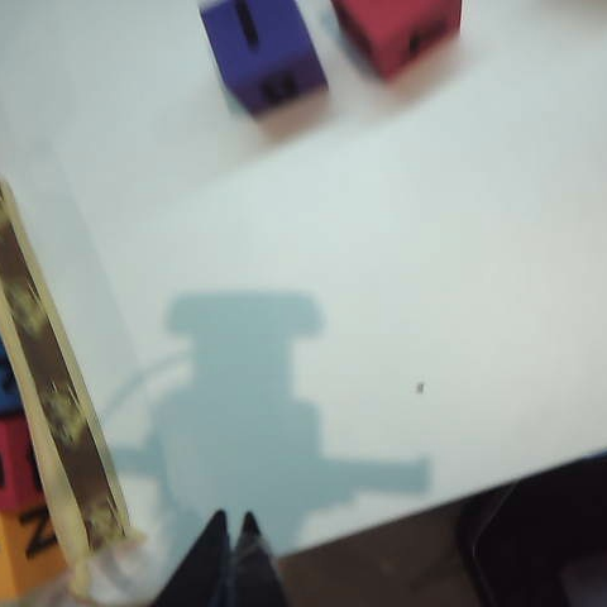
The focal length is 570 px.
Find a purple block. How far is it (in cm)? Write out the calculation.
Position in the image: (266, 56)
Edge pixels: (218, 65), (306, 30)
Apparent span = √((306 - 218)² + (65 - 30)²) = 95 px
True span ≈ 5.0 cm
Depth = focal length · true span / apparent span = 570 · 5.0 / 95 = 30.0 cm
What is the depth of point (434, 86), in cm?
32.9
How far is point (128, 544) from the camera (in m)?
0.358
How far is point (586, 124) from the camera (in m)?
0.308
